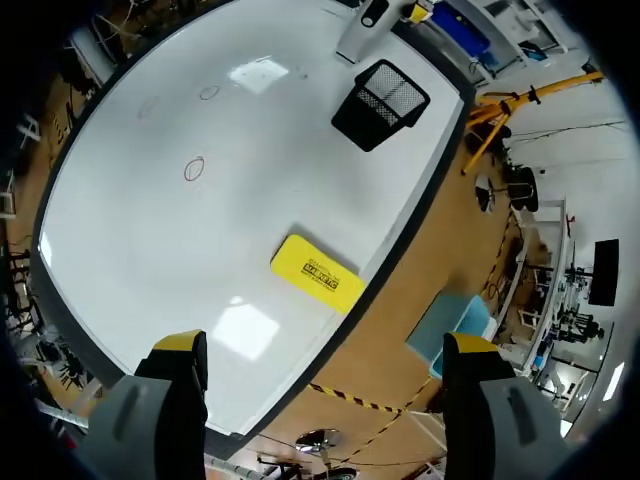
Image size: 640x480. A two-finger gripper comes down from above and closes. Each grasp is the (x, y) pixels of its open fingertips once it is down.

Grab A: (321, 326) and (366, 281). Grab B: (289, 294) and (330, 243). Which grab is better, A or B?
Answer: B

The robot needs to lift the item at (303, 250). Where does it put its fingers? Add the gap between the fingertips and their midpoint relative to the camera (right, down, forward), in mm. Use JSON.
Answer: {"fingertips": [[301, 298], [332, 250]], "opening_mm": 70, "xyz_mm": [-10, 36, 255]}

